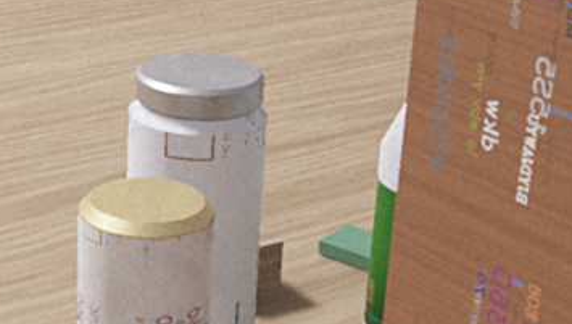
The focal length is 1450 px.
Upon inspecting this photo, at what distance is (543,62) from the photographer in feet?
1.430

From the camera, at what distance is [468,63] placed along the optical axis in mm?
460

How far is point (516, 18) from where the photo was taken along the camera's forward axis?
441 millimetres

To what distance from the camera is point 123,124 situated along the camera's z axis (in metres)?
1.027

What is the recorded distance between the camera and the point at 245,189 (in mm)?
677
